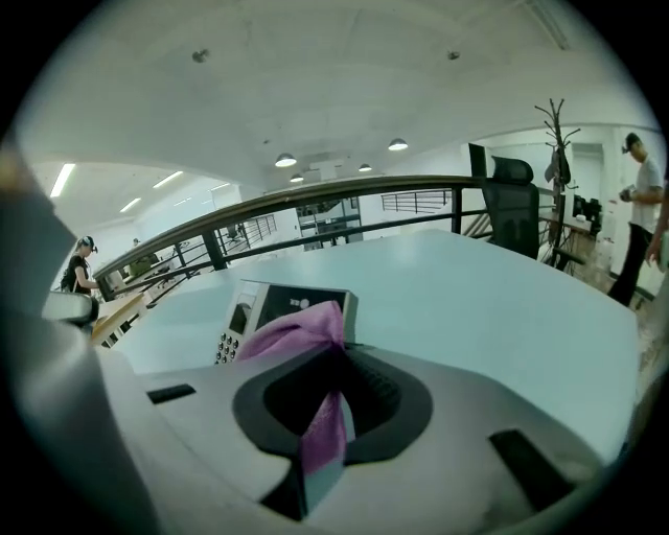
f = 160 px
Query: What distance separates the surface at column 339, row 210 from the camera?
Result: It's 766.4cm away.
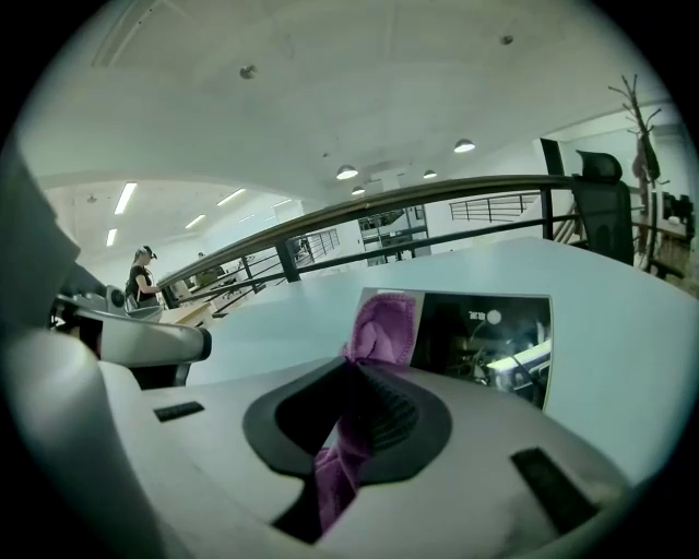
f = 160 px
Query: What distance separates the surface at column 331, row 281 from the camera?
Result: It's 58.1cm away.
